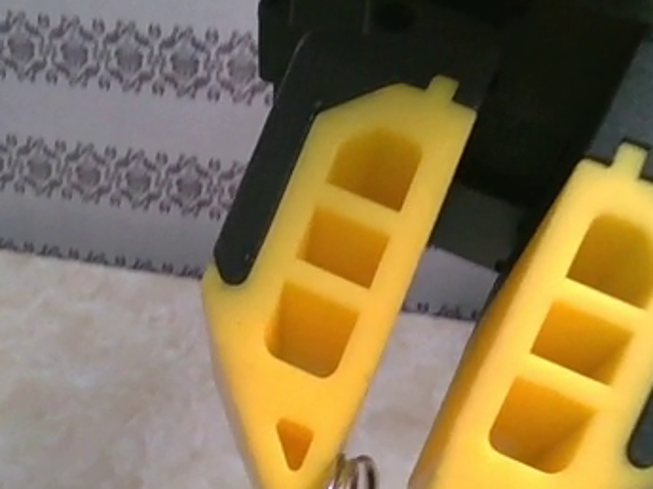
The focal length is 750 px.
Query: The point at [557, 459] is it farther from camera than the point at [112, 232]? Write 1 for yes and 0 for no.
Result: 0
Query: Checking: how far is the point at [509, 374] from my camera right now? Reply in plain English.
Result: It's about 9.5 centimeters away.
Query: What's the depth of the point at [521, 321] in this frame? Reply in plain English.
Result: 9.7 centimeters, roughly.
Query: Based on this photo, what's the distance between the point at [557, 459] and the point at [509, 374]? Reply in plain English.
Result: Somewhere around 1.4 centimeters.
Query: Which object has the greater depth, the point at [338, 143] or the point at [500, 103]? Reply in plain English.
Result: the point at [500, 103]
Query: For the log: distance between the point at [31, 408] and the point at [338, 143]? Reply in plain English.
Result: I'd say 56.2 centimeters.
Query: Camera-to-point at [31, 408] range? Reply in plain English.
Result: Estimated at 58.9 centimeters.
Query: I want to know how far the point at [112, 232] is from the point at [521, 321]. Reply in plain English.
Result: I'd say 81.5 centimeters.
